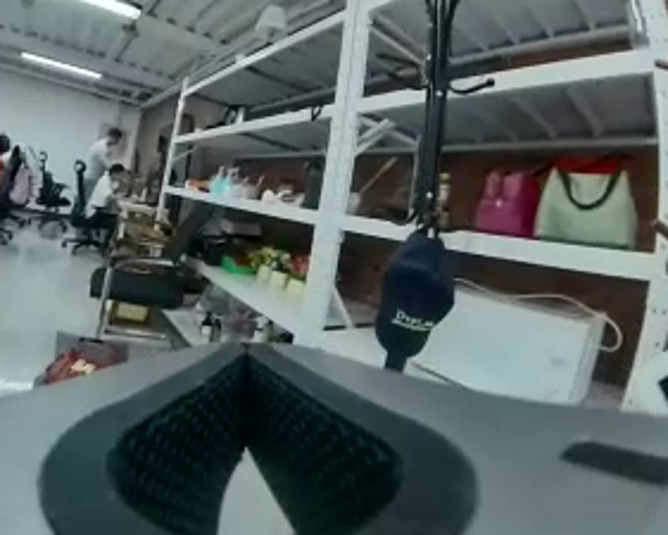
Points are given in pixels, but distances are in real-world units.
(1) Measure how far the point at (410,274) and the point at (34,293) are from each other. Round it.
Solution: Approx. 3.0 metres.
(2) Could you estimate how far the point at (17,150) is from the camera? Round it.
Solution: Approx. 3.0 metres.
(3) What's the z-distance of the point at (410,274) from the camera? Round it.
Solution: Approx. 0.8 metres.
